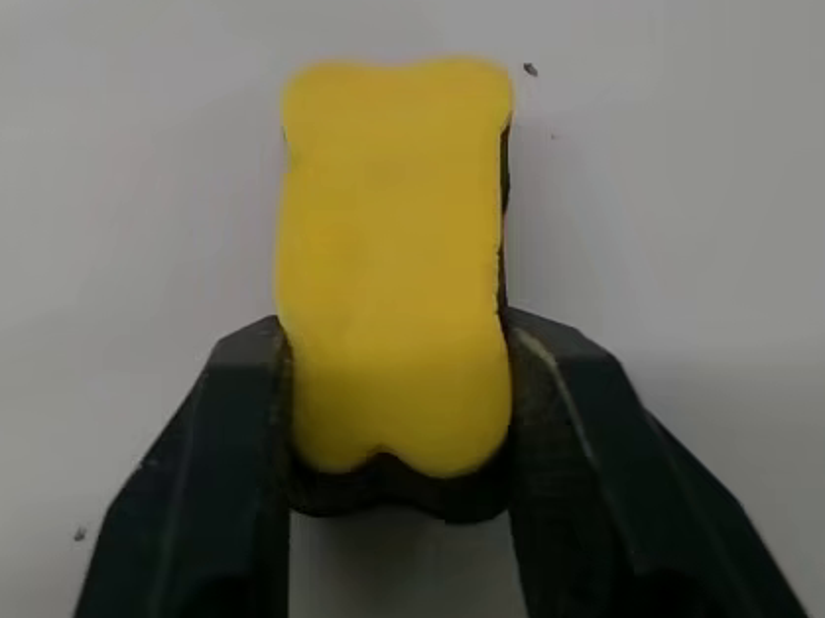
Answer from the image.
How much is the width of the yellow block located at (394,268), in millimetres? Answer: 26 millimetres
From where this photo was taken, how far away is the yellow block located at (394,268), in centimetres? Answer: 9.2 centimetres
